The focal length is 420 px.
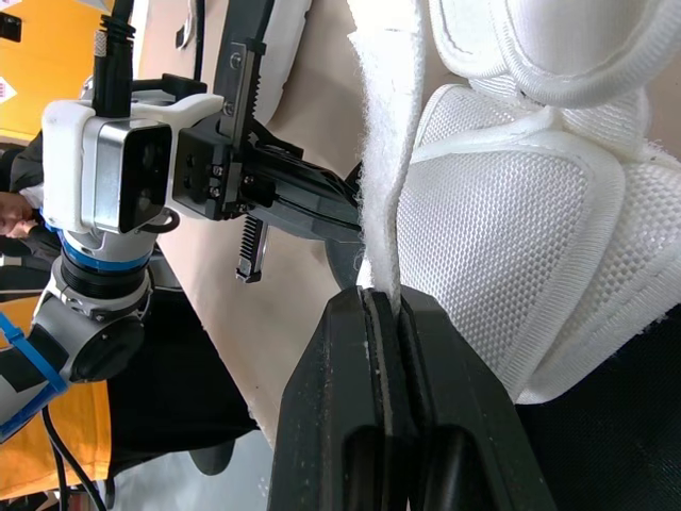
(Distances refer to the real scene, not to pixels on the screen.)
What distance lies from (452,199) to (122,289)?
0.259 meters

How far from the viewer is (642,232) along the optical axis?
0.296 ft

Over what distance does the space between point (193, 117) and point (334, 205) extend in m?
0.082

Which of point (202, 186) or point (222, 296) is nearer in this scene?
point (202, 186)

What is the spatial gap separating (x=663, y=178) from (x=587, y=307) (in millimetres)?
33

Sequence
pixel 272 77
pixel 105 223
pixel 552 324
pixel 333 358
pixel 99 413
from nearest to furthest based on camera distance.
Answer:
pixel 333 358, pixel 552 324, pixel 105 223, pixel 272 77, pixel 99 413

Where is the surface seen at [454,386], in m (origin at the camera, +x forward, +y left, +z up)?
(0.061, -0.016, -0.019)

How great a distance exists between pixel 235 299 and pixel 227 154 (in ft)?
0.573

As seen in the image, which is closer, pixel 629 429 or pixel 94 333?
pixel 629 429

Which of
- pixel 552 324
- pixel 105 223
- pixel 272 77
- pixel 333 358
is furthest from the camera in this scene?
pixel 272 77

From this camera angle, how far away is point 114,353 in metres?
0.321

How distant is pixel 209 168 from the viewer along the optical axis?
18.2 cm

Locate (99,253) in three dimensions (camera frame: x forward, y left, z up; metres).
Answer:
(0.263, 0.155, 0.004)

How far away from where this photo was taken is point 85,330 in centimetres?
30.2

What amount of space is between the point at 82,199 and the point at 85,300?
0.166m

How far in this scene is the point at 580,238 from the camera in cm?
9.5

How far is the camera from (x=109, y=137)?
0.142 meters

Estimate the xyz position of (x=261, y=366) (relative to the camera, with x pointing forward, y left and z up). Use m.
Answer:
(0.294, 0.058, -0.075)

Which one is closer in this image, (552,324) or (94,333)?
(552,324)

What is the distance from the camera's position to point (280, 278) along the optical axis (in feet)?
0.933

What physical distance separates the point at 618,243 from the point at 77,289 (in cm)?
30.8

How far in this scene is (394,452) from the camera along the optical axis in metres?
0.057

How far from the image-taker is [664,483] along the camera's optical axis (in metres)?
0.116
